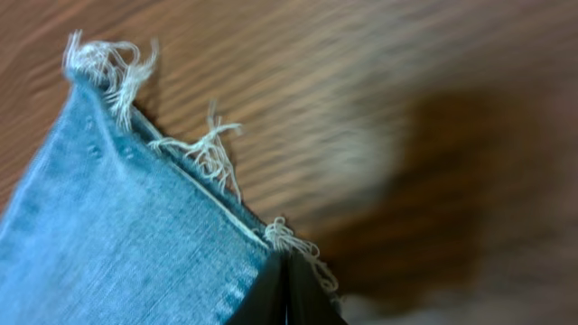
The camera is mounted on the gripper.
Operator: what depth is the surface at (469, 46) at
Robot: 72 mm
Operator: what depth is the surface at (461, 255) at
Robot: 80 mm
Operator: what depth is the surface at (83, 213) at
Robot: 126 mm
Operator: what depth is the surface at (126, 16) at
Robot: 107 mm
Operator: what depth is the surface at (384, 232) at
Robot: 86 mm
